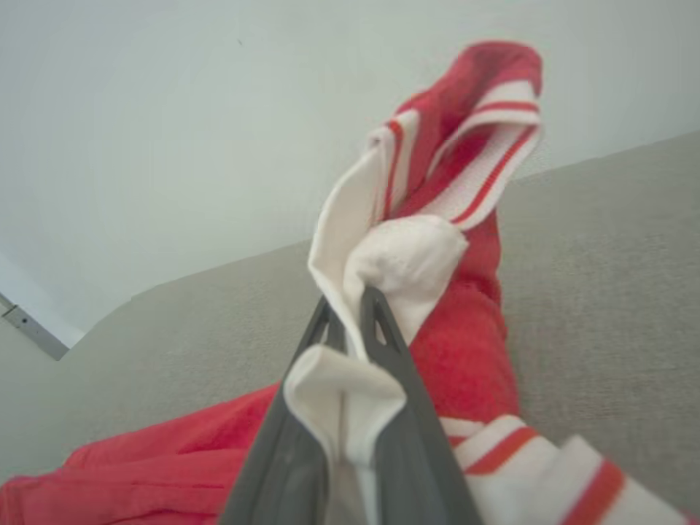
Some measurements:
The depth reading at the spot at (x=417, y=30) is 47 centimeters.
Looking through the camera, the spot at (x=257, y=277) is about 43 centimeters away.
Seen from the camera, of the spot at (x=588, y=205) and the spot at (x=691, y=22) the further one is the spot at (x=691, y=22).
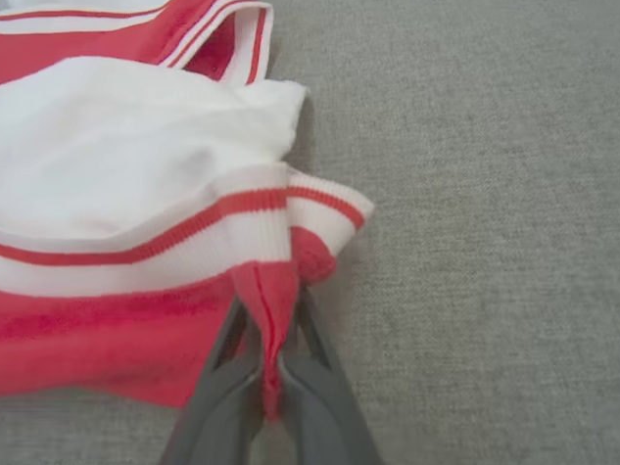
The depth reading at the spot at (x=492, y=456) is 10 centimeters.
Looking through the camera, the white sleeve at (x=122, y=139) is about 16 centimeters away.
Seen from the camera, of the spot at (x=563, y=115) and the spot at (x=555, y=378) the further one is the spot at (x=563, y=115).
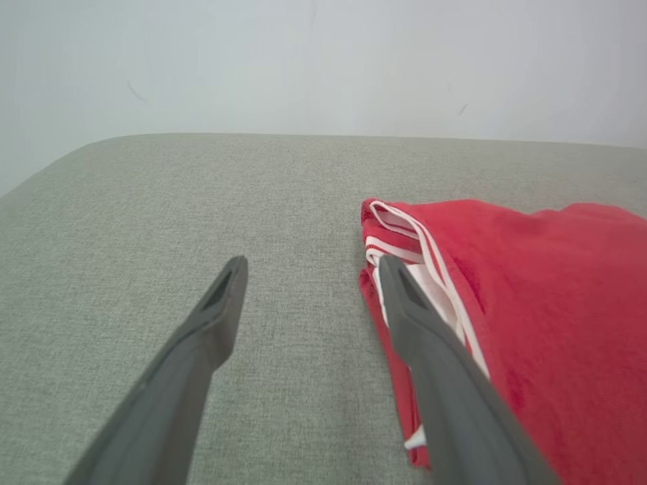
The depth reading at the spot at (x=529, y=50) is 55 centimeters.
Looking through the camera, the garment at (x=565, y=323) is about 16 centimeters away.
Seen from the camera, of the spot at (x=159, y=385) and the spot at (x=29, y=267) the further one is the spot at (x=29, y=267).
